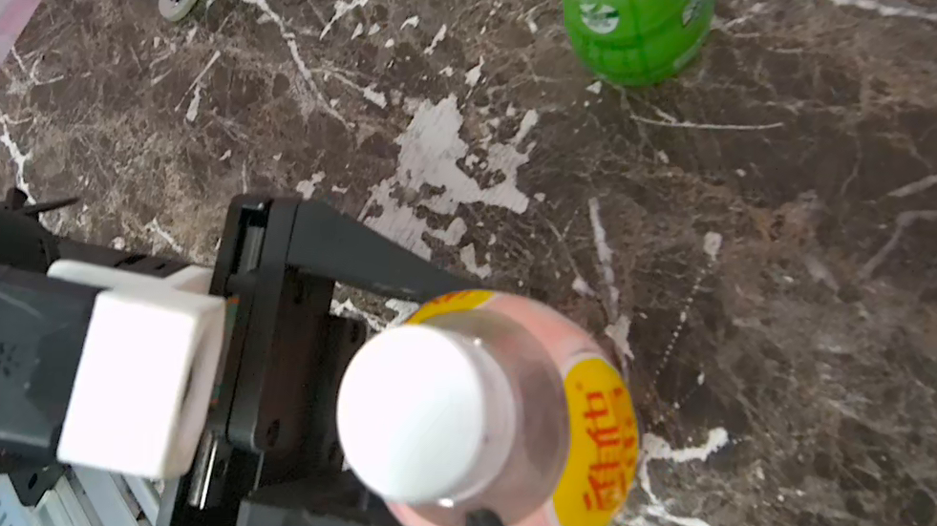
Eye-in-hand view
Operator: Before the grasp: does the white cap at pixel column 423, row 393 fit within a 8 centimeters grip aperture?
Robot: Yes.
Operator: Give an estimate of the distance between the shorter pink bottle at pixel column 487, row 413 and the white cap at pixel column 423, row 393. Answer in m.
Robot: Approx. 0.012 meters.
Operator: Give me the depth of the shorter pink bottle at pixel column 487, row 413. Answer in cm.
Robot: Approx. 11.6 centimeters.
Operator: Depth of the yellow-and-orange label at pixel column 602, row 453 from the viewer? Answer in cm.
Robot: Approx. 15.1 centimeters.
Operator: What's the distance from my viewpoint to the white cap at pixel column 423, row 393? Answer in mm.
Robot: Approx. 119 millimeters.
